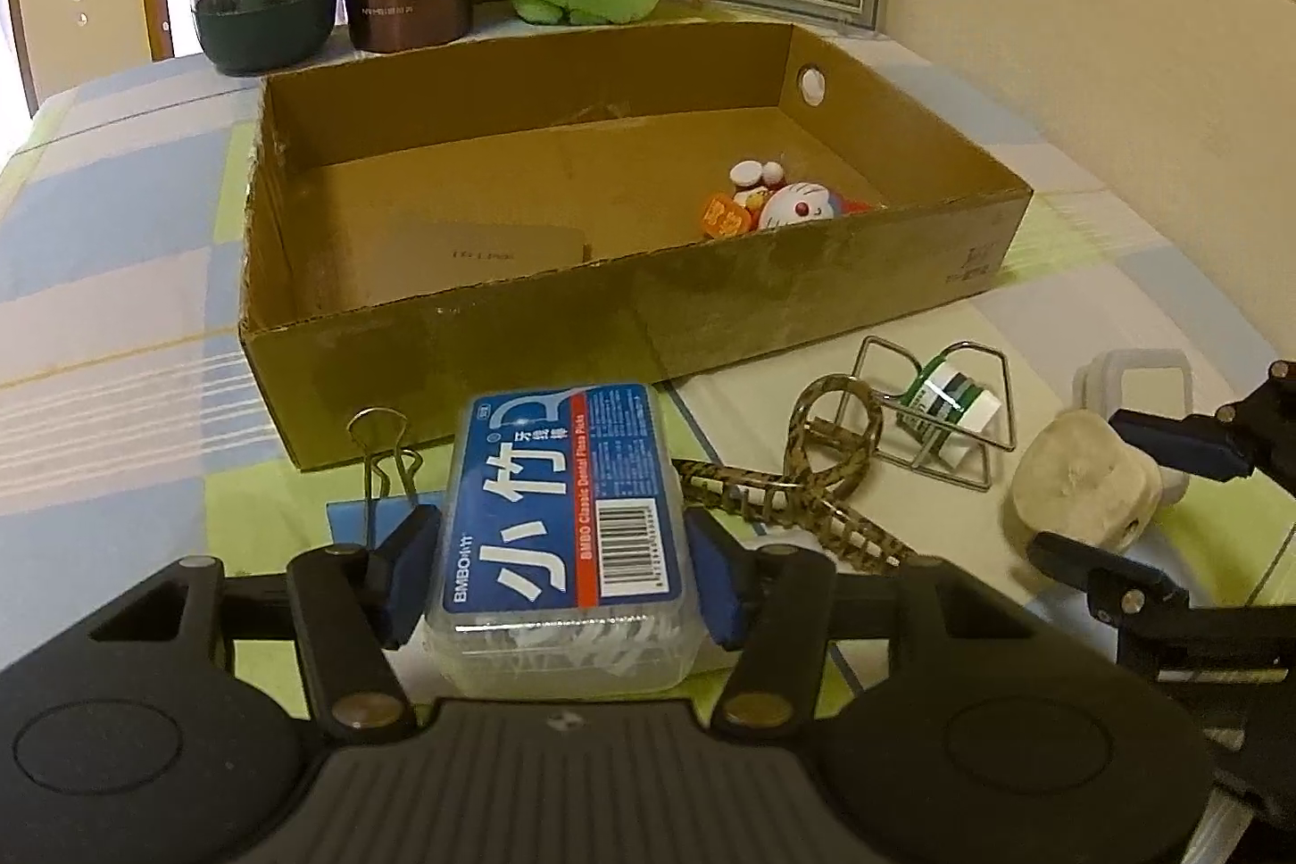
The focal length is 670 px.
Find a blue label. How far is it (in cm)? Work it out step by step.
Location: (560, 505)
Edges: (453, 508), (664, 491)
Span in pixels = √((664 - 453)² + (508 - 491)²) = 212 px
Physical span ≈ 4.6 cm
Depth = focal length × physical span / span in pixels = 670 × 4.6 / 212 = 14.5 cm
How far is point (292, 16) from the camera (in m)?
0.449
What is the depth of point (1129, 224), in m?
0.375
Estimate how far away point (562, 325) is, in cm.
20.8
